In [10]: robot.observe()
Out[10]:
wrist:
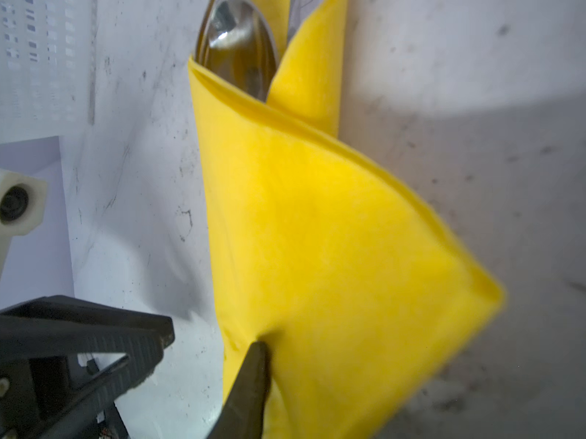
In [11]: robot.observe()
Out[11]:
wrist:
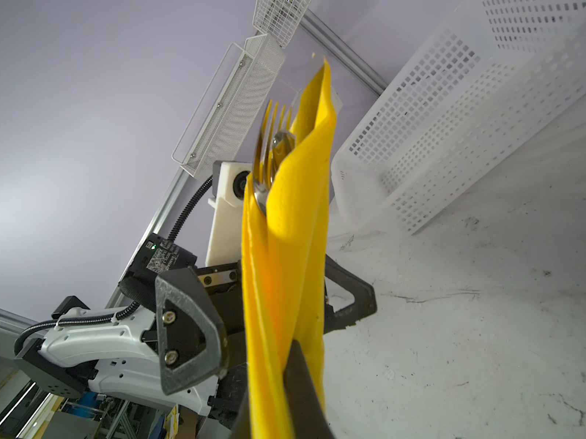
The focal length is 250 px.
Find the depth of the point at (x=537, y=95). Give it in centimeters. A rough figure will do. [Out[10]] 5 centimeters
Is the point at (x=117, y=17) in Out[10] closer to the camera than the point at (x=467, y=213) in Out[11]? yes
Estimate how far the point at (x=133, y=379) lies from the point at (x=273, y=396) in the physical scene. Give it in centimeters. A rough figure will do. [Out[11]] 46 centimeters
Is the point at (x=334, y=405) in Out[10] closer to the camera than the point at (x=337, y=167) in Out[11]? yes
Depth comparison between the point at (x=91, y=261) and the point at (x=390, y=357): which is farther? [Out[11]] the point at (x=91, y=261)
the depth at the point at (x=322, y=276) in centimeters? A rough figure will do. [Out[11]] 9 centimeters
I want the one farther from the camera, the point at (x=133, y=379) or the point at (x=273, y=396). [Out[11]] the point at (x=133, y=379)
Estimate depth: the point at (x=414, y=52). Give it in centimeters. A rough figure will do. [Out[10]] 6 centimeters
